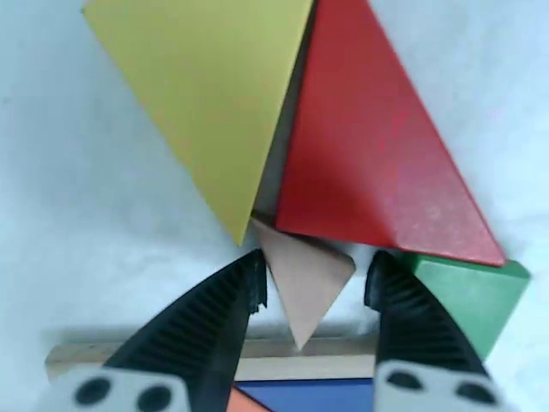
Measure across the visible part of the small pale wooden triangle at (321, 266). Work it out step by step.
Physical span ≈ 2.4 cm
Endpoints: (274, 284), (350, 257)
Span in pixels = √((350 − 274)² + (284 − 257)²) = 81 px
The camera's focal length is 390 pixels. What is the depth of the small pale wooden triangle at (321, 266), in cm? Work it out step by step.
Distance = focal length × physical span / span in pixels = 390 × 2.4 / 81 = 11.6 cm
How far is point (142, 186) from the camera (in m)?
0.109
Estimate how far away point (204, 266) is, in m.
0.121
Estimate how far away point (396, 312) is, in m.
0.096
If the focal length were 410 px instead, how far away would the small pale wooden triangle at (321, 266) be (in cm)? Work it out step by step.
Distance = focal length × physical span / span in pixels = 410 × 2.4 / 81 = 12.1 cm
